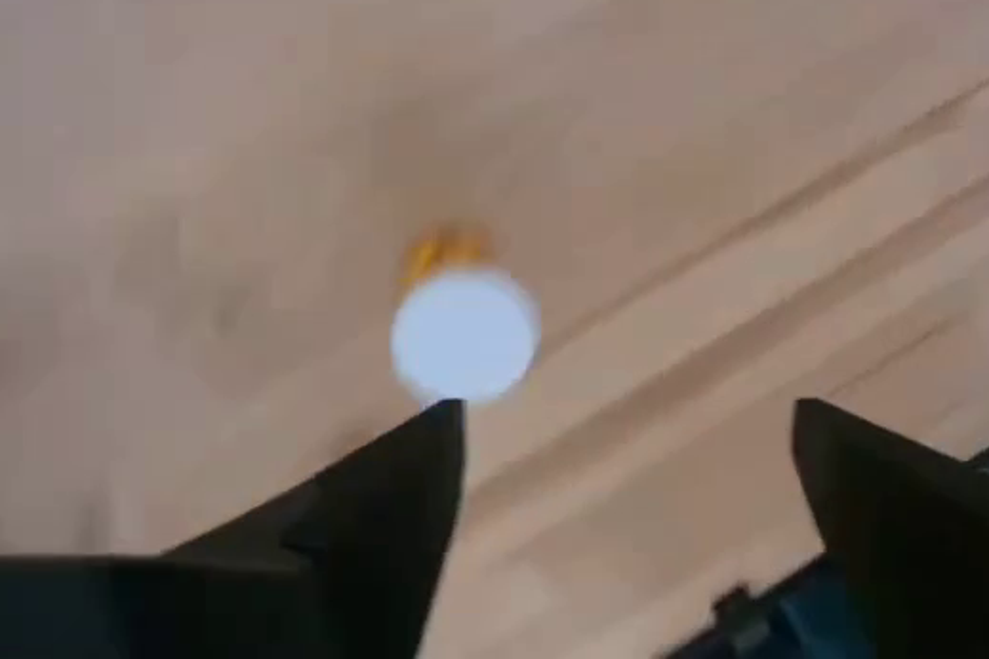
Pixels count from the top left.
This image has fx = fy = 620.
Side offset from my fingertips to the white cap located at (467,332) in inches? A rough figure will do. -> Looks like 2 in left.
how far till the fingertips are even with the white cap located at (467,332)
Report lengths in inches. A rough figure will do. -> Roughly 3 in ahead of the tips.
